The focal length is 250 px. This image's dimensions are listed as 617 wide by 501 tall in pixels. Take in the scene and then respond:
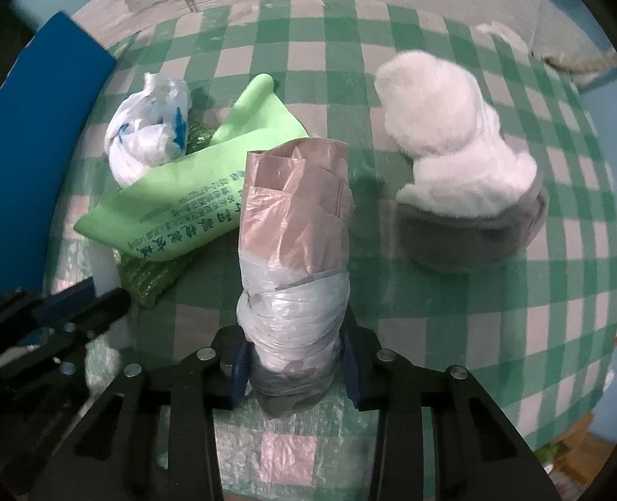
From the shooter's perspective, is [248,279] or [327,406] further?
[327,406]

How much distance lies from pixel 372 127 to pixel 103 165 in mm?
199

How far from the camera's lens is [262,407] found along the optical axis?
0.096 m

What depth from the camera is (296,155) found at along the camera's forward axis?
0.087 m

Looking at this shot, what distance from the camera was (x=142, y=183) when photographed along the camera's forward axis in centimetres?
11.4

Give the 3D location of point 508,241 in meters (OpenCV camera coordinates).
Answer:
(0.133, -0.005, 0.126)

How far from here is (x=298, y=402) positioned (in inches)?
3.62

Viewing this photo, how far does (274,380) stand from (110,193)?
6.51 inches

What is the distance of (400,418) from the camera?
0.051m

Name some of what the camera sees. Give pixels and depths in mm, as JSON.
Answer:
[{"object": "bundled plastic bag", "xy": [295, 242], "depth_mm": 81}]

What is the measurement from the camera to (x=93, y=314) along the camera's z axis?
3.94 inches

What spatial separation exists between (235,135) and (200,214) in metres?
0.056

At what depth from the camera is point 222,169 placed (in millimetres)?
132

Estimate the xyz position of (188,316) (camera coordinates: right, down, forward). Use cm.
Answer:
(-6.8, 3.8, 12.8)

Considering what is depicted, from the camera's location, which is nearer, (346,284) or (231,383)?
(231,383)

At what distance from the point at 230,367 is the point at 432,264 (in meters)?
0.115

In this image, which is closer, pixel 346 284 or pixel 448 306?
pixel 346 284

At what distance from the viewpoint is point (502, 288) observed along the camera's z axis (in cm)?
12.4
